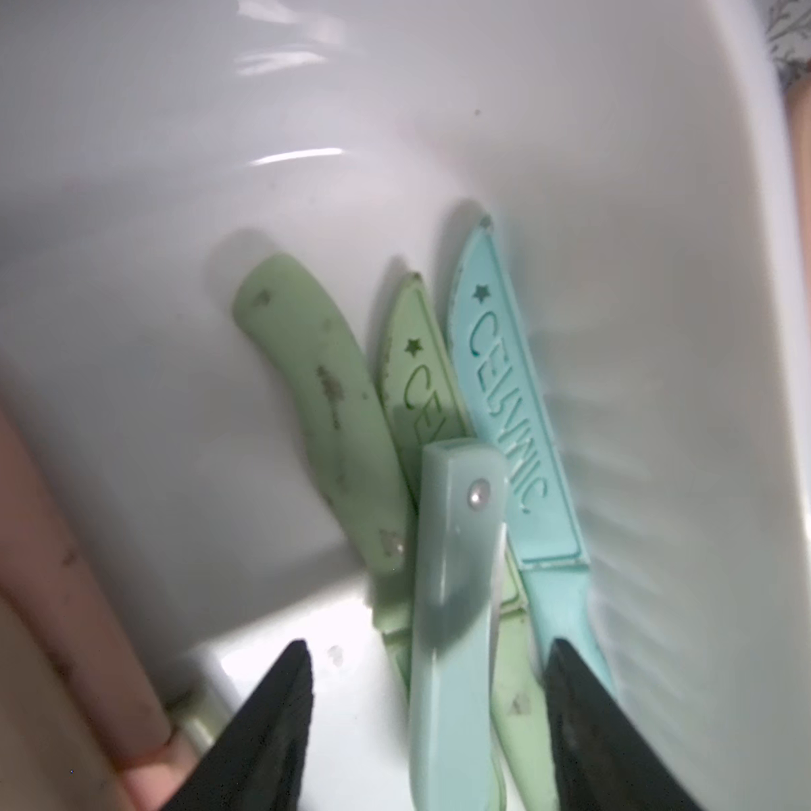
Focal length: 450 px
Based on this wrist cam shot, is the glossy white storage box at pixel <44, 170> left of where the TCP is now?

yes

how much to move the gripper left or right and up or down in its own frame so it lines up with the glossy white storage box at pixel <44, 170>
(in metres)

left by 0.069 metres, up by 0.086 metres

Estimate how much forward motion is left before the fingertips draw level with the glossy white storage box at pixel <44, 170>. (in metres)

about 0.029 metres

